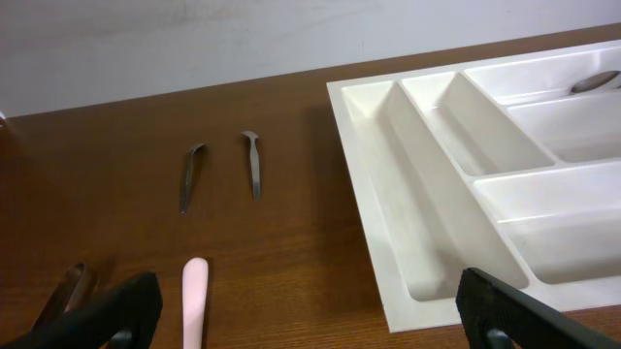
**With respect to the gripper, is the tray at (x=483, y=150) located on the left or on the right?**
right

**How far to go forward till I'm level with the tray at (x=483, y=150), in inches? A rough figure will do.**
10 in

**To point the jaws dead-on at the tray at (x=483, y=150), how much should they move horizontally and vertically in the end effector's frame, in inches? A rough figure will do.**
8 in right / 2 in down

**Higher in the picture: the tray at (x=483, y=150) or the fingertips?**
the tray at (x=483, y=150)

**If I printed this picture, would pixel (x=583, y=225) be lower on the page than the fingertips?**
no

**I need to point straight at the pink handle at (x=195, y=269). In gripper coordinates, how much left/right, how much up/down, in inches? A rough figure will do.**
4 in left / 5 in down

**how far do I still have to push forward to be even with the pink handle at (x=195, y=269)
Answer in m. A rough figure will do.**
0.14 m

